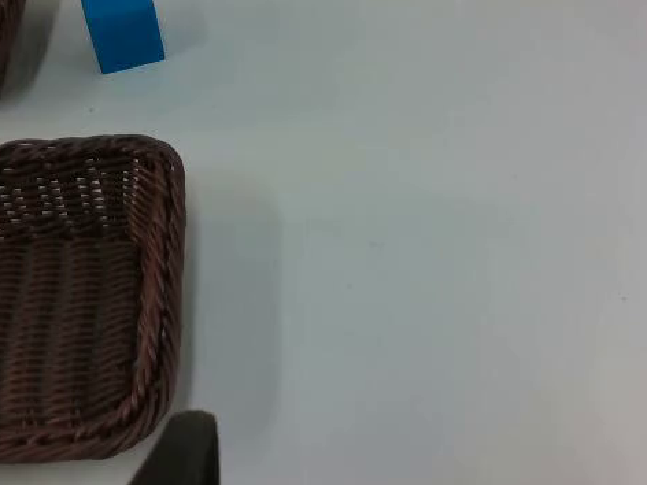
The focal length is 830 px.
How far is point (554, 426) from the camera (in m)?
0.410
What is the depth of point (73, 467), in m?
0.422
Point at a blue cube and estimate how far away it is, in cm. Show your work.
Pixel: (117, 2)
Opposite edges: (87, 28), (155, 11)
Apparent size = √((155 − 87)² + (28 − 11)²) = 70 px
Real size ≈ 4.9 cm
Distance = focal length × real size ÷ apparent size = 830 × 4.9 ÷ 70 = 58.1 cm
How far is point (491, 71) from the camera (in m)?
0.580
